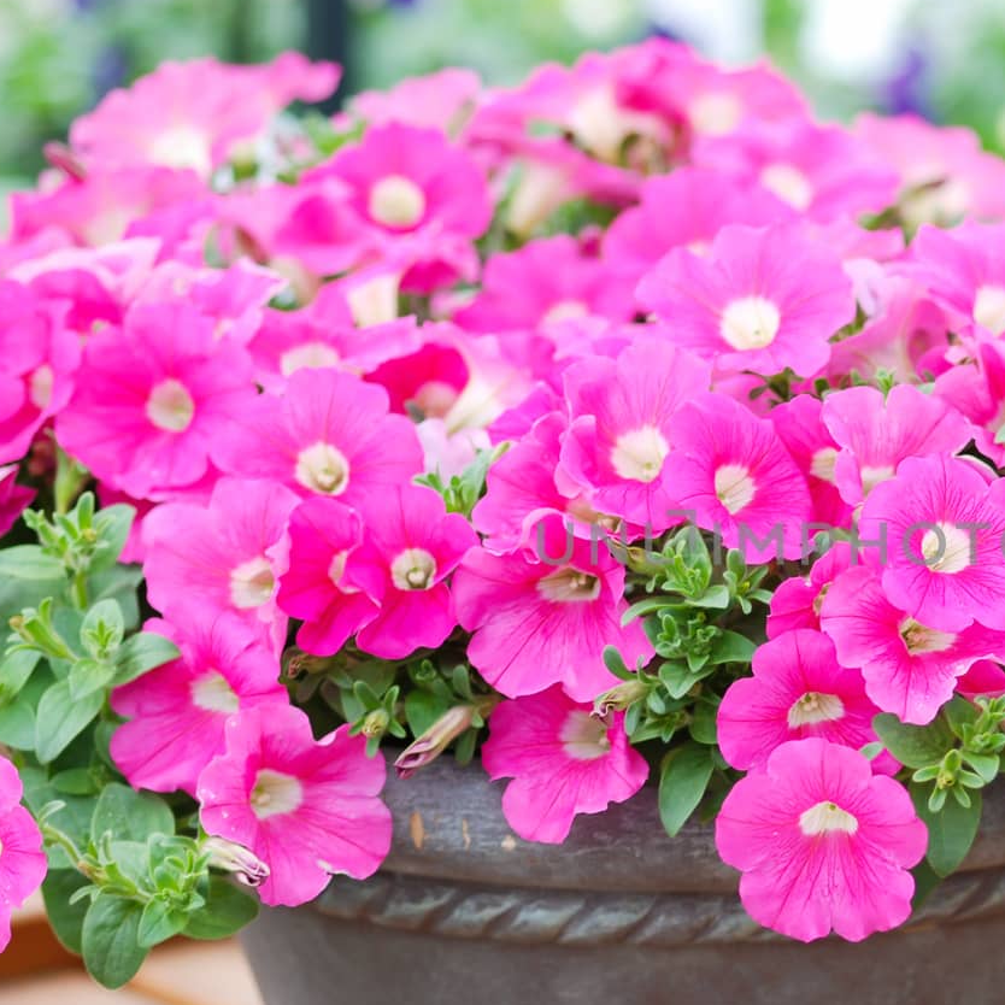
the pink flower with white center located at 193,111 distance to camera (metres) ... 0.96
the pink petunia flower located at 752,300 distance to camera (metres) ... 0.81
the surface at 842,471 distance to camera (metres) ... 0.77
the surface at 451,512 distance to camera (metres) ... 0.78
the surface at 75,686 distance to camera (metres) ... 0.78
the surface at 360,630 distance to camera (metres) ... 0.77
